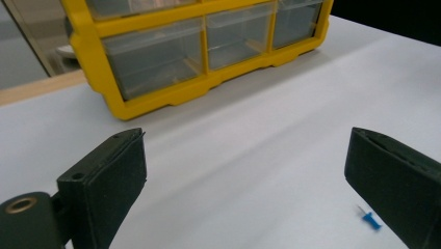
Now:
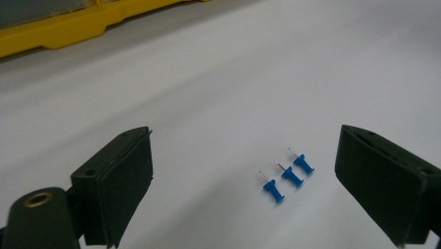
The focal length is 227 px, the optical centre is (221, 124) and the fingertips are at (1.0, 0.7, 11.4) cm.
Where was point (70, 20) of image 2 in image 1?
[187, 86]
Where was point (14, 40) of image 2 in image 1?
[155, 101]
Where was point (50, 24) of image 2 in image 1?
[175, 90]
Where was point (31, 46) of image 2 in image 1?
[163, 104]
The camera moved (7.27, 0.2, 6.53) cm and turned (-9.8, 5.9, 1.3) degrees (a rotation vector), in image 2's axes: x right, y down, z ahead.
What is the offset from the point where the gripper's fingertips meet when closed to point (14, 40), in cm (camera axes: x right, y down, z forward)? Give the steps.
In image 1: (155, 101)
Lens distortion: small
Without the rotation = (155, 101) rotated by (9.8, -5.9, -1.3) degrees = (125, 61)
Disparity in x = 125 − 14 = 111 px
Pixels from centre = 125 − 221 = -96 px
Depth = (focal length × move right − pixels from centre × move ahead) ÷ disparity = (227 × 7.27 − (-96) × 6.53) ÷ 111 = (1650.29 − (-626.88)) ÷ 111 = 2277.17 ÷ 111 = 20.5 cm
Right of the camera ≈ -18.9 cm
Down from the camera ≈ -7.7 cm
Offset = (right, down, depth) − fingertips = (-18.9, -7.7, 20.5) − (1.0, 0.7, 11.4) = (-19.9, -8.4, 9.1) cm
Between the fingers? no
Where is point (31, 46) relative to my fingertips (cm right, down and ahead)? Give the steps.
In image 1: (163, 104)
Lens distortion: small
Without the rotation = (163, 104) rotated by (9.8, -5.9, -1.3) degrees = (134, 64)
Disparity in x = 134 − 31 = 103 px
Pixels from centre = 134 − 221 = -87 px
Depth = (focal length × move right − pixels from centre × move ahead) ÷ disparity = (227 × 7.27 − (-87) × 6.53) ÷ 103 = (1650.29 − (-568.11)) ÷ 103 = 2218.4 ÷ 103 = 21.5 cm
Right of the camera ≈ -18.2 cm
Down from the camera ≈ -7.6 cm
Offset = (right, down, depth) − fingertips = (-18.2, -7.6, 21.5) − (1.0, 0.7, 11.4) = (-19.2, -8.3, 10.1) cm
Between the fingers? no
